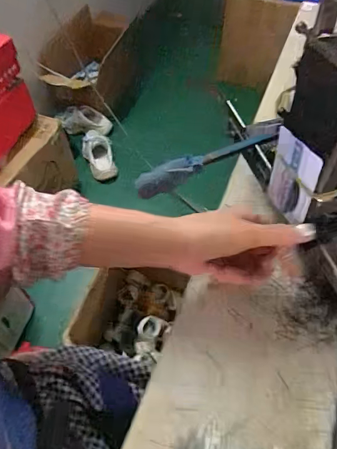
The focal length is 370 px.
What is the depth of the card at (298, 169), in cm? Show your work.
Edges: (282, 126), (302, 222)
Actual span ≈ 8.7 cm
Span in the image = √((302 - 282)² + (222 - 126)²) = 98 px
Depth = focal length × actual span / span in the image = 370 × 8.7 / 98 = 32.8 cm
